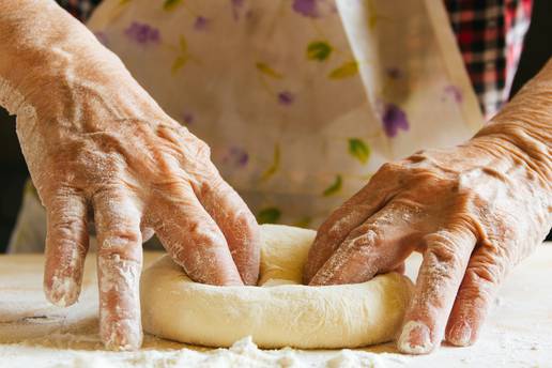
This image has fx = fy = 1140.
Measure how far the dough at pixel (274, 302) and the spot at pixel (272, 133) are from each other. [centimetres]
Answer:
It's about 24.7 centimetres.
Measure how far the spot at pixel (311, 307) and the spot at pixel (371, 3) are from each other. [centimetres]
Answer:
It's about 29.3 centimetres.
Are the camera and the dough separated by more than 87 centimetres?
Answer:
no
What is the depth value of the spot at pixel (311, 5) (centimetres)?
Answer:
Looks like 76.0 centimetres.
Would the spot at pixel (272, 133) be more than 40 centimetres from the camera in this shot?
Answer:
yes
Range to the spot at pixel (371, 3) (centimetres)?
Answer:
Estimated at 78.2 centimetres.
